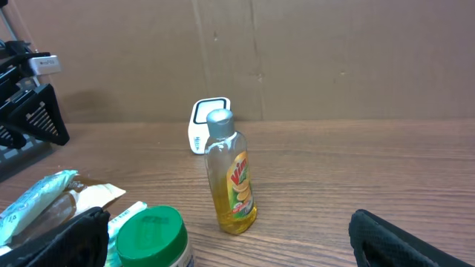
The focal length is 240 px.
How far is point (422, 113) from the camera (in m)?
0.528
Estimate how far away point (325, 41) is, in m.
0.525
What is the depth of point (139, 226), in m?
0.242
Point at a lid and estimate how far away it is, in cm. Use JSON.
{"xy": [152, 236], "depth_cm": 22.9}
